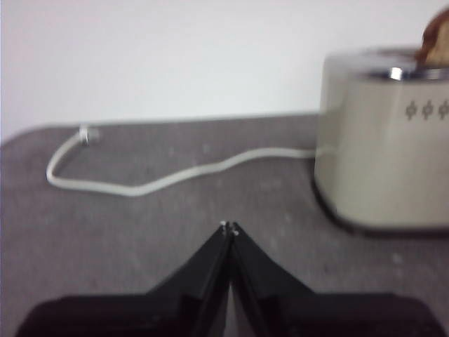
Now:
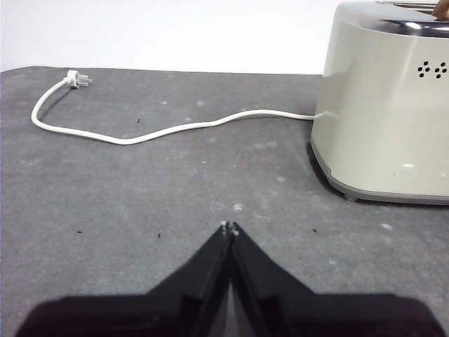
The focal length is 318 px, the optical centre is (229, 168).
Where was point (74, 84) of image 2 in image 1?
[86, 140]
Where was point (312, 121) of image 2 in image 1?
[314, 159]
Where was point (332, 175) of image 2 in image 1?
[338, 209]
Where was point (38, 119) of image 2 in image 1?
[53, 174]
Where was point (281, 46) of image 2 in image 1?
[279, 90]
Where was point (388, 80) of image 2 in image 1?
[379, 118]
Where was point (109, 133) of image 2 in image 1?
[120, 183]
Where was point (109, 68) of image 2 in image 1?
[118, 122]
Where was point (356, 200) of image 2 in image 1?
[364, 234]
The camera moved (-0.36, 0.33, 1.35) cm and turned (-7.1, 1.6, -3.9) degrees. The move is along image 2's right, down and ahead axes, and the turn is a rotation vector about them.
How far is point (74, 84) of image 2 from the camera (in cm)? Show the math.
Same point in image 1: (86, 140)
Lens distortion: small
Without the rotation = (86, 140) rotated by (7.1, -1.6, 3.9) degrees = (76, 89)
Disparity in y = 89 − 84 = 5 px, too small to triangulate
Depth by eye ≈ 59.8 cm
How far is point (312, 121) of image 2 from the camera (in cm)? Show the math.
Same point in image 1: (314, 159)
Lens distortion: small
Without the rotation = (314, 159) rotated by (7.1, -1.6, 3.9) degrees = (307, 125)
Disparity in x = 307 − 312 = -5 px, too small to triangulate
Depth by eye ≈ 51.3 cm
